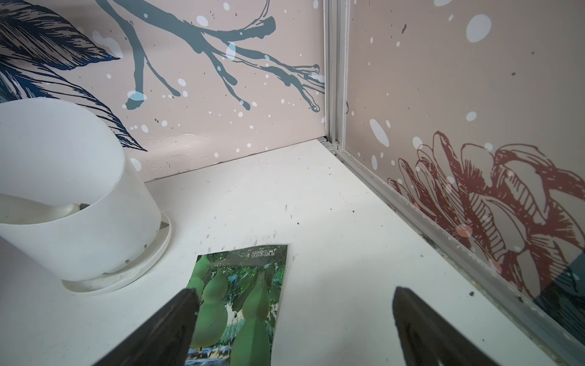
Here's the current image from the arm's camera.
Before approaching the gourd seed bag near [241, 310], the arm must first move 2.0 in to the left and 4.4 in down.
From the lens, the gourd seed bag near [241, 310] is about 8.1 in away.
